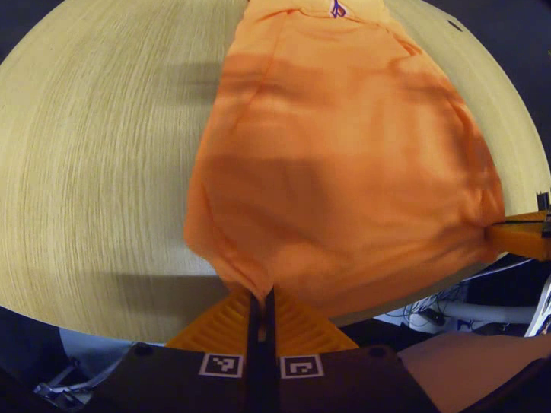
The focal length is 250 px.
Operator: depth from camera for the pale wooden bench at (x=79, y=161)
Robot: 13.4cm
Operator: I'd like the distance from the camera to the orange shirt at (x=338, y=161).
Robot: 16.3cm
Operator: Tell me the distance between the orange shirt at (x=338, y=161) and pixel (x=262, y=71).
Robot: 10.0cm
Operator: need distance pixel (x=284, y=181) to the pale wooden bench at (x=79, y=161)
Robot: 15.2cm
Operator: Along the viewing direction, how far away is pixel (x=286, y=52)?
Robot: 17.2cm
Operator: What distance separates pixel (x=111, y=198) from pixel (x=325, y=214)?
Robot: 14.3cm
